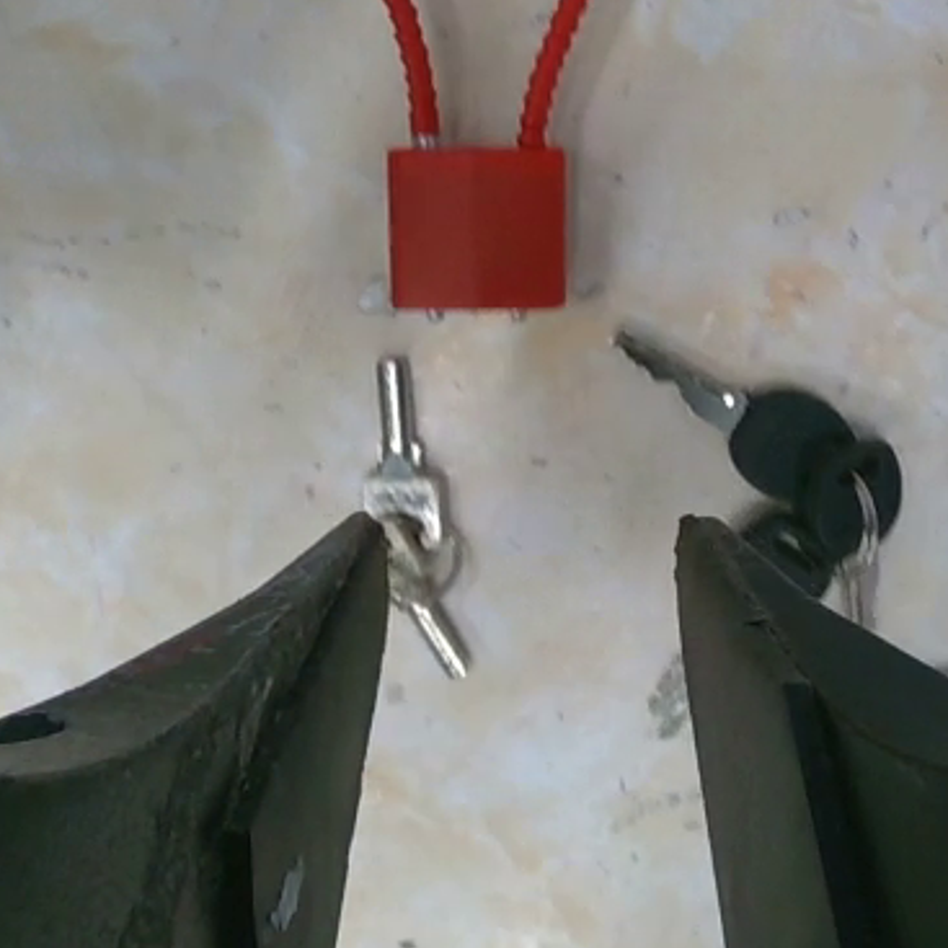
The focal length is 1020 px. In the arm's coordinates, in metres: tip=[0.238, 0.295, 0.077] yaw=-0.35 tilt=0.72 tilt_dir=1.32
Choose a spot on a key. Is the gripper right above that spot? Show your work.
Key: pixel (773, 427)
Spot straight below the gripper: (570, 445)
Offset right in the image ≈ 0.041 m
Offset up in the image ≈ 0.005 m
Image right, in the arm's axes = (cos(yaw), sin(yaw)) = (cos(-0.35), sin(-0.35)) = (0.939, -0.343)
Image up, in the arm's axes = (-sin(yaw), cos(yaw)) = (0.343, 0.939)
Move = offset right × image right + offset up × image up = 0.041 × (0.939, -0.343) + 0.005 × (0.343, 0.939) = (0.040, -0.009) m
New position = tip + move = (0.238, 0.295) + (0.040, -0.009) = (0.278, 0.286) m
Distance to move = √(0.040² + (-0.009)²) = 0.041 m
Lined up (within 0.02 m)? 0.041 ≥ 0.02, so no
